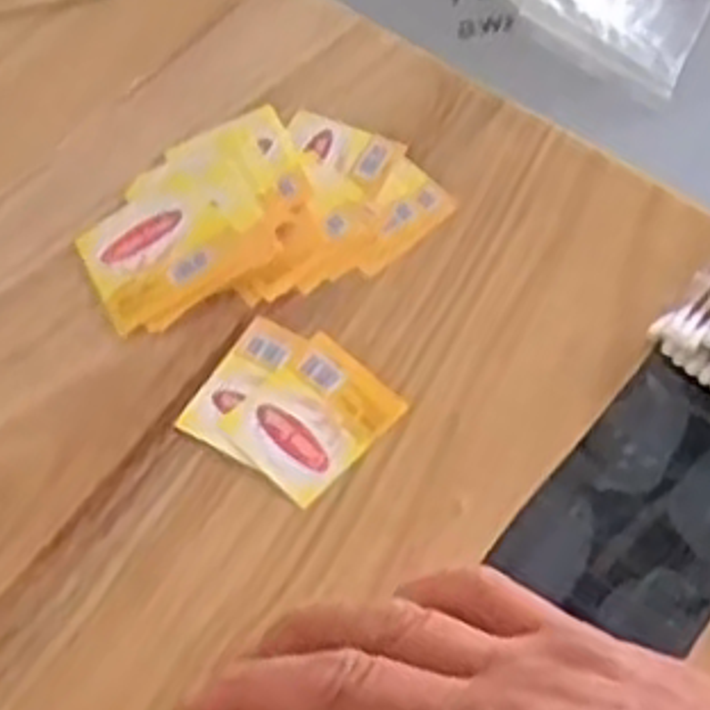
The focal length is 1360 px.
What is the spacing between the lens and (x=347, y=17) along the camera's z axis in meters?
0.487

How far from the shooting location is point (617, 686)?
0.330 meters

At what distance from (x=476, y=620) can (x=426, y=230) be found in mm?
138

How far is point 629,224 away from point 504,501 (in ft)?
0.336

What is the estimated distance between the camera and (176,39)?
48.9 centimetres

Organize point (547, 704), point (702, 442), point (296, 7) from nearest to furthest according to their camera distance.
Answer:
point (547, 704)
point (702, 442)
point (296, 7)

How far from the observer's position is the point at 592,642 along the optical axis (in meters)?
0.347

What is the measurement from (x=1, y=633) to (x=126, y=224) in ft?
0.438

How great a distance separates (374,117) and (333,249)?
5.6 cm

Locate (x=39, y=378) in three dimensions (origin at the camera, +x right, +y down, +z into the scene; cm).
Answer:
(-9.6, 0.6, 43.5)

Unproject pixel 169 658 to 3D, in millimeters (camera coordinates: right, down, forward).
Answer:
(-48, 80, 381)

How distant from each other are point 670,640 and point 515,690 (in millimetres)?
61

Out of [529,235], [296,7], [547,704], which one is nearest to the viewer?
[547,704]

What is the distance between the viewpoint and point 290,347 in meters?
0.428

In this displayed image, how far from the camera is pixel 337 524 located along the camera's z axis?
15.58 inches

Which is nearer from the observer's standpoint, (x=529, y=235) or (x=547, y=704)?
(x=547, y=704)

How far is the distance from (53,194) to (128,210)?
3.0cm

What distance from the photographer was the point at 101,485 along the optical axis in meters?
0.412

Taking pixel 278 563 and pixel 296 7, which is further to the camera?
pixel 296 7

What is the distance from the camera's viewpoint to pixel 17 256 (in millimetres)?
458

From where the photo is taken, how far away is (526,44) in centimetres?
51.8

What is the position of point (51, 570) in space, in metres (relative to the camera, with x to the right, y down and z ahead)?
(-0.083, 0.059, 0.400)
